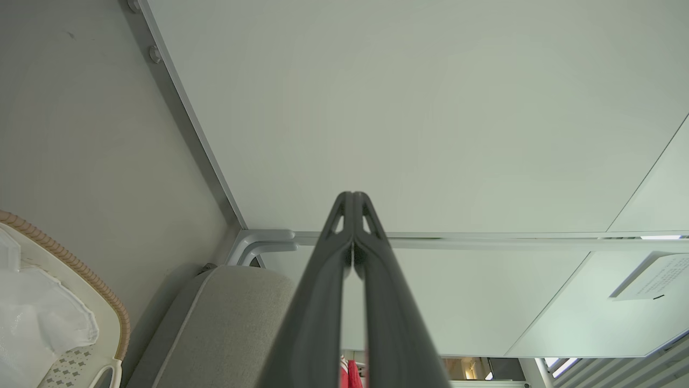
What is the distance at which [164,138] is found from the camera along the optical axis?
0.627 m

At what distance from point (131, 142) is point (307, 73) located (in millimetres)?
395

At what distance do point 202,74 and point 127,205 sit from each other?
0.314 m

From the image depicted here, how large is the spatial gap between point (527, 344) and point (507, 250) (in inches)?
29.93

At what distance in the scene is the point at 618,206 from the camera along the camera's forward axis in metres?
0.665

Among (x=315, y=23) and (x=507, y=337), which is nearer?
(x=315, y=23)

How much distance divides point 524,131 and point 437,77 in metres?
0.232

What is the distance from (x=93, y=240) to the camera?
1.488 ft

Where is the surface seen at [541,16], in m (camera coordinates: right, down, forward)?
(0.336, -0.286, 0.434)

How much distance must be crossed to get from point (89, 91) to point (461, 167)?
776 millimetres

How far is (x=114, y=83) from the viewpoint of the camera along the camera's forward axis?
498 millimetres

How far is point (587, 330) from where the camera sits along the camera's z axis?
1066 millimetres

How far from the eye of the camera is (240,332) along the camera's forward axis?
20.71 inches

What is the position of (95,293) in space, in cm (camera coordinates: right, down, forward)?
(-33.0, 14.6, 33.2)

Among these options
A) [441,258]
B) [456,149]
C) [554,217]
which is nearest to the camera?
[456,149]

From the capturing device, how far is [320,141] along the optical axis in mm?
640

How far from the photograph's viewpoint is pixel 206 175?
0.786 meters

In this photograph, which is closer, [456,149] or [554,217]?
[456,149]

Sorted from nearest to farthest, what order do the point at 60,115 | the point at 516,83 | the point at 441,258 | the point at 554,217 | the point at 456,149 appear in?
the point at 60,115 → the point at 516,83 → the point at 456,149 → the point at 554,217 → the point at 441,258

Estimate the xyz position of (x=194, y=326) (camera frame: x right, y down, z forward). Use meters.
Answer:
(-0.313, 0.299, 0.538)

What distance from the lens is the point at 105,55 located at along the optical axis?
1.564 ft

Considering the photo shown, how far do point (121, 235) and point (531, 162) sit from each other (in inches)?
35.48
